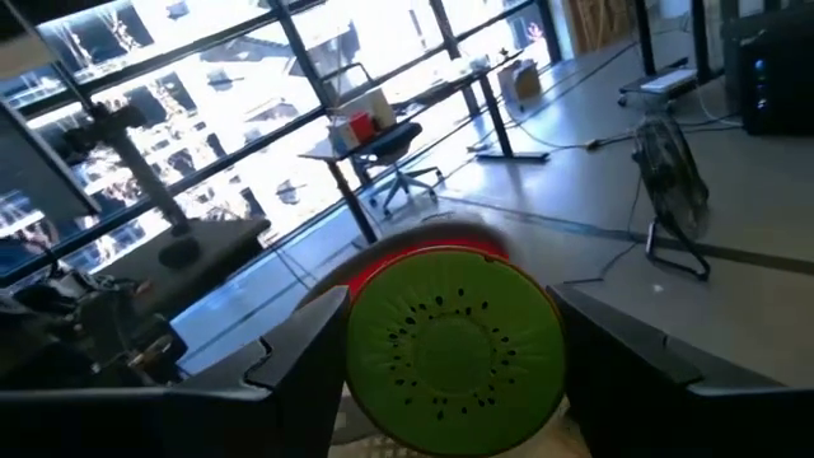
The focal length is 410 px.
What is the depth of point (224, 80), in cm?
319.4
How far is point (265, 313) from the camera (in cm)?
273.2
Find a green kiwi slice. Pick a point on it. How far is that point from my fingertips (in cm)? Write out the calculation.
Where the fingertips would meet: pixel (454, 298), depth ≈ 10.9 cm
Green kiwi slice: pixel (454, 346), depth ≈ 8.9 cm
Ahead = object depth - fingertip depth = 8.9 - 10.9 = -2.0 cm
Right of the fingertips ≈ -0.2 cm
Down from the fingertips ≈ 0.7 cm
Distance = sqrt(ahead^2 + right^2 + down^2) = sqrt((-2.0)^2 + (-0.2)^2 + 0.7^2) = 2.1 cm
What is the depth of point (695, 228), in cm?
166.6
